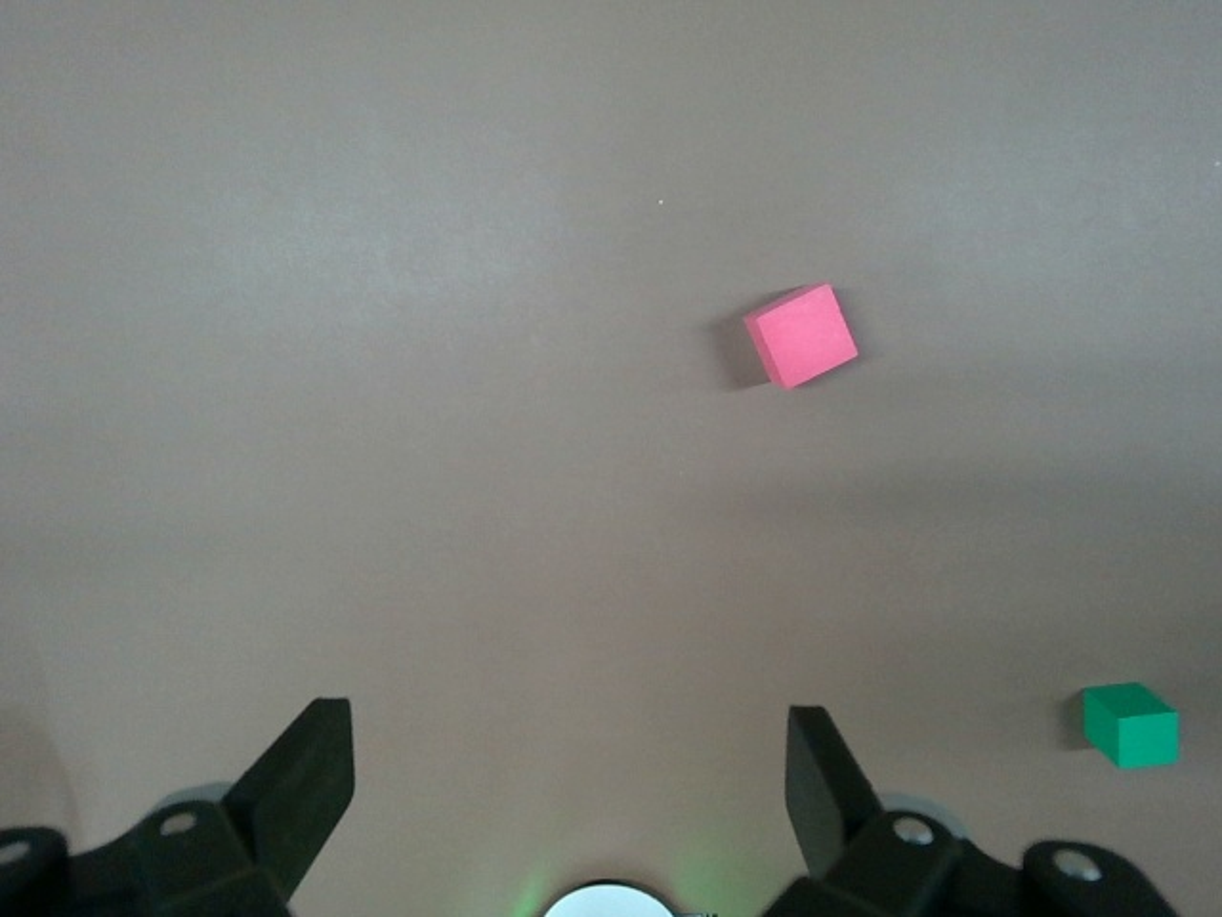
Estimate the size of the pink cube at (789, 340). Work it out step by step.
True size ~ 6.5 cm
Edges: (760, 353), (843, 317)
Apparent size = sqrt((843 - 760)**2 + (353 - 317)**2) = 90 px
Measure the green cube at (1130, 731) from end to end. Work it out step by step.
True size ~ 7.3 cm
Edges: (1130, 682), (1130, 767)
Apparent size = 767 - 682 = 85 px
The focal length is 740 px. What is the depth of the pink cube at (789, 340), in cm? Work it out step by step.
Depth = focal length * true size / apparent size = 740 * 6.5 / 90 = 53.4 cm
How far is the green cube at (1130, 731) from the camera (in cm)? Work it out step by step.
Depth = focal length * true size / apparent size = 740 * 7.3 / 85 = 63.6 cm
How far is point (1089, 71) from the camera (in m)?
0.56
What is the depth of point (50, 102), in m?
0.58
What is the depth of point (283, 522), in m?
0.65
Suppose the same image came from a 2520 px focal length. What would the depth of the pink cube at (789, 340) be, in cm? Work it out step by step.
Depth = focal length * true size / apparent size = 2520 * 6.5 / 90 = 182.0 cm
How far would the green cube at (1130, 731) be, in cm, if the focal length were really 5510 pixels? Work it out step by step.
Depth = focal length * true size / apparent size = 5510 * 7.3 / 85 = 473.2 cm
